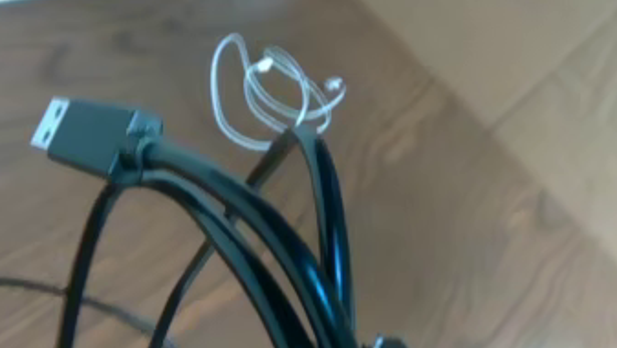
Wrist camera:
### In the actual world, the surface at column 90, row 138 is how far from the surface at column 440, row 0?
0.853 m

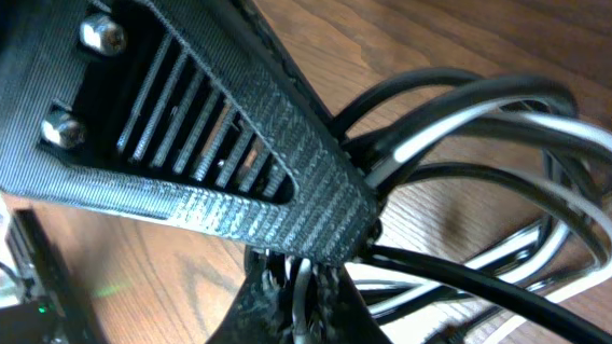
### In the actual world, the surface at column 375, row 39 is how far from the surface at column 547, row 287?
0.165 m

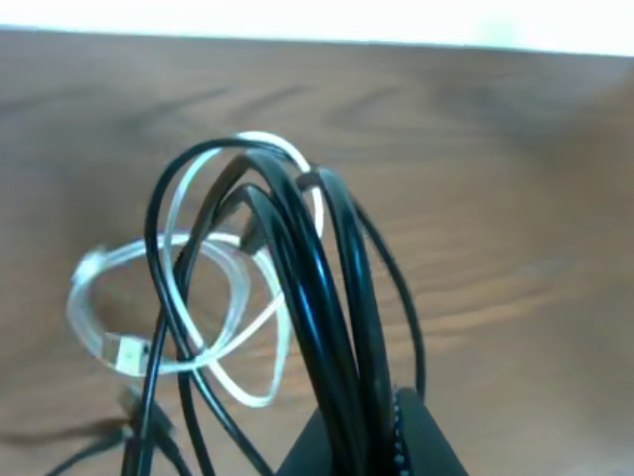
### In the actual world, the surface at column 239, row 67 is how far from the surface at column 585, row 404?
0.482 m

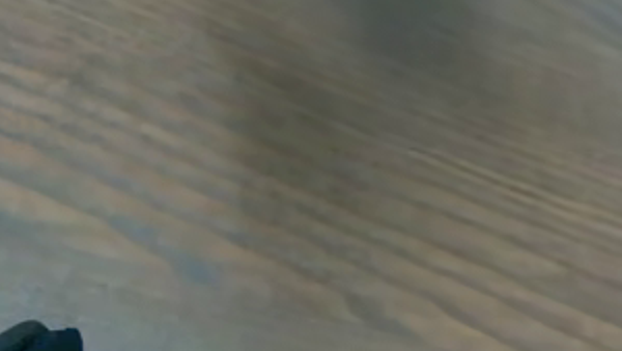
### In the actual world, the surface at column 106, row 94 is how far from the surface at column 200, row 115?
0.042 m

